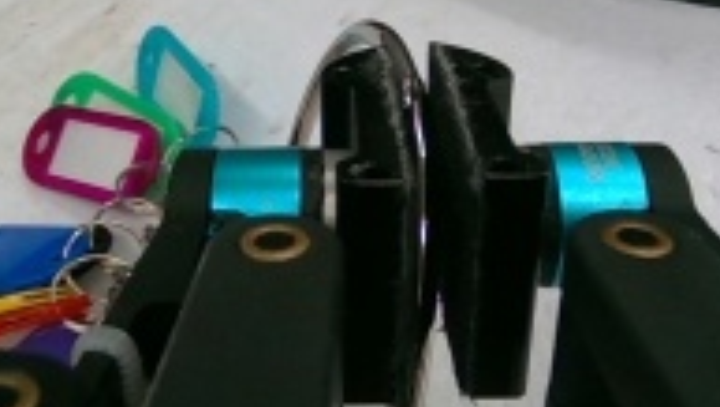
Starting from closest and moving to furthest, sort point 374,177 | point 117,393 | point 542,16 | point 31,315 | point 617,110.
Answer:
1. point 117,393
2. point 374,177
3. point 31,315
4. point 617,110
5. point 542,16

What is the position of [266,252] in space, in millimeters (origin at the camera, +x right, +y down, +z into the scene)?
(-9, 4, 74)

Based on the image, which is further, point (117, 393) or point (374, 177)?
point (374, 177)

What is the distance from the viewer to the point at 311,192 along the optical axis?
0.298ft

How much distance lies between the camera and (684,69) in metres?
0.183

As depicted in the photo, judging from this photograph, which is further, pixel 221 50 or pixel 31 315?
pixel 221 50

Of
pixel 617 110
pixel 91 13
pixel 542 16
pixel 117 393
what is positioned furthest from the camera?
pixel 91 13

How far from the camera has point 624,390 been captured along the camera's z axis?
0.218ft

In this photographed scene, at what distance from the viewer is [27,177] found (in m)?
0.207

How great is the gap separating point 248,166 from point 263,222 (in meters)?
0.018

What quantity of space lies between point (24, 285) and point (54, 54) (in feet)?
0.300

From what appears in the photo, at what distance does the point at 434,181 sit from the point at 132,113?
121 mm

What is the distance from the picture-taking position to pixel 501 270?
86 millimetres

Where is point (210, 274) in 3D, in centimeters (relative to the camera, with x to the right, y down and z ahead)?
(-1.3, 0.6, 7.0)

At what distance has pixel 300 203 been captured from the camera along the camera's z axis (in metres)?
0.090

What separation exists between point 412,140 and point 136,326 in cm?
3.8

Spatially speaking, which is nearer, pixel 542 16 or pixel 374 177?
pixel 374 177

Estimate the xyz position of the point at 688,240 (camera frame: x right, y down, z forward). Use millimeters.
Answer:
(30, 3, 76)

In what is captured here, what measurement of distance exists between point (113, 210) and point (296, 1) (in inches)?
3.13

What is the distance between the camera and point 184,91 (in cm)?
20.7

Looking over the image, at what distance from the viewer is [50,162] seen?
202mm

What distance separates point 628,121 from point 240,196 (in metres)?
0.115

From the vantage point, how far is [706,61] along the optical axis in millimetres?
183
